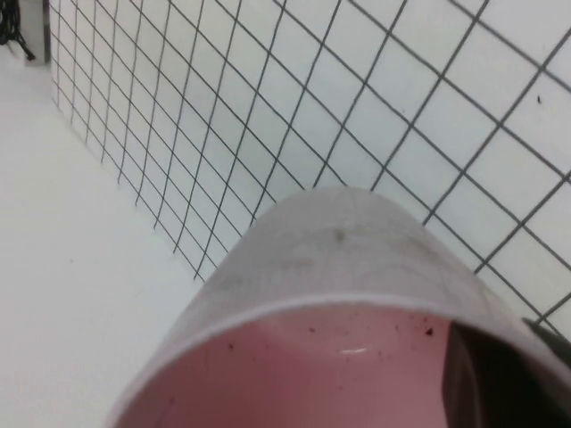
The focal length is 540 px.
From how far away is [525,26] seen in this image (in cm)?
32.7

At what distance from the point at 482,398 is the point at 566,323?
0.337 m

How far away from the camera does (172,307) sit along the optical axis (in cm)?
58.6

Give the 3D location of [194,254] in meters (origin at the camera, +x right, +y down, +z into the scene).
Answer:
(-0.103, 0.033, 0.636)

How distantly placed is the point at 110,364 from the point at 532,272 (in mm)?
385

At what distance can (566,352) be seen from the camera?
0.308 ft

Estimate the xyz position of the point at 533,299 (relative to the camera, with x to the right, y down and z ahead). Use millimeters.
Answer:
(175, 51, 383)

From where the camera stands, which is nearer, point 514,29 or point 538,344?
point 538,344

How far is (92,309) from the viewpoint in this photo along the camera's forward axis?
0.555 meters

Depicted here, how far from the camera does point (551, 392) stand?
8.5 cm

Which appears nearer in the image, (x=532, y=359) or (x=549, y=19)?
(x=532, y=359)

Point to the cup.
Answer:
[348, 295]

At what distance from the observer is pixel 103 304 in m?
0.561

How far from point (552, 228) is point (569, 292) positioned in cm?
4.6

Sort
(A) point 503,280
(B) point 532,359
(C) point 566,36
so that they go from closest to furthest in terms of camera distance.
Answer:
(B) point 532,359 → (C) point 566,36 → (A) point 503,280

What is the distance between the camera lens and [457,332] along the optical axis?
0.355ft

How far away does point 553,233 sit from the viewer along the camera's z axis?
35.8 centimetres
